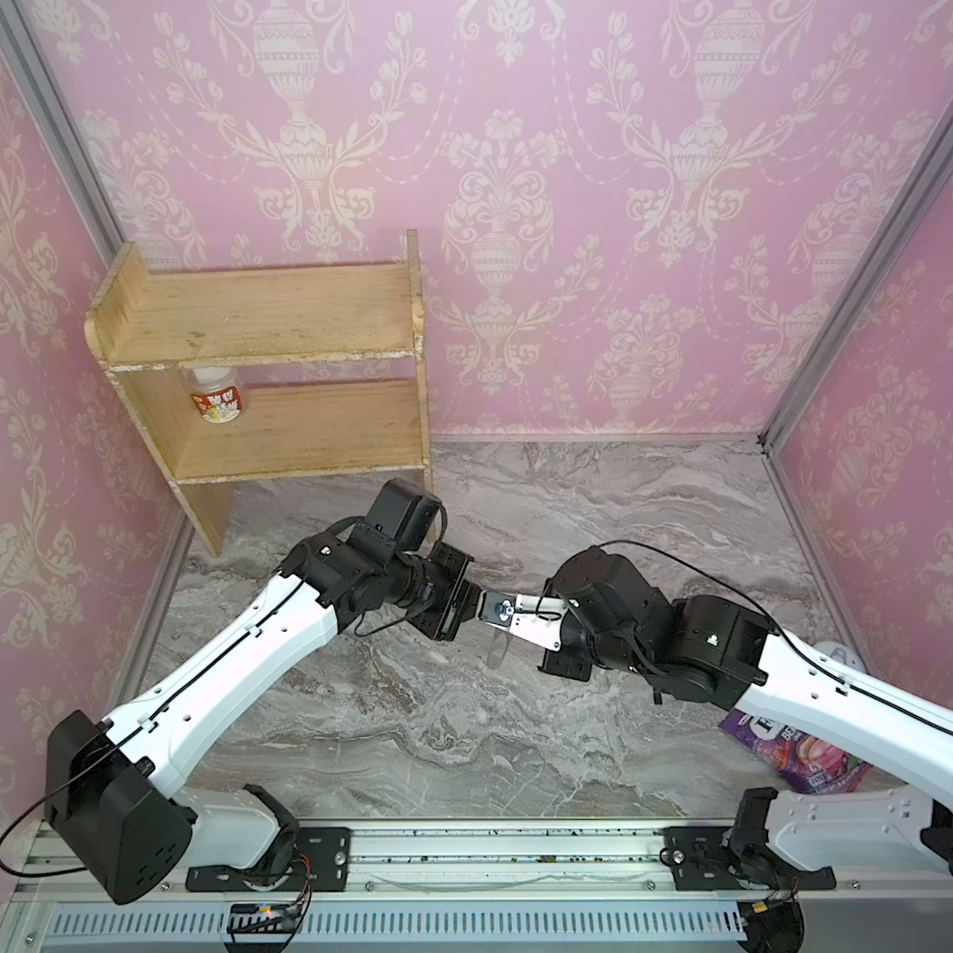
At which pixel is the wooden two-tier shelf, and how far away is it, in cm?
(283, 372), 115.7 cm
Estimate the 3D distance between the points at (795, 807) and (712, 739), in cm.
22.9
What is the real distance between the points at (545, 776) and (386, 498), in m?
0.489
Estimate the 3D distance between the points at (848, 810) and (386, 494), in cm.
53.2
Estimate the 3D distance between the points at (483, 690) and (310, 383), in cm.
67.3
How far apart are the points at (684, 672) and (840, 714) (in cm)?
11.0
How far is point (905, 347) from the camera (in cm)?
92.2
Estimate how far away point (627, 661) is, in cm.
53.1
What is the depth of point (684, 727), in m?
0.856
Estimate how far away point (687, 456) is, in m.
1.210
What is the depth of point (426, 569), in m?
0.635
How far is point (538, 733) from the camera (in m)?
0.852
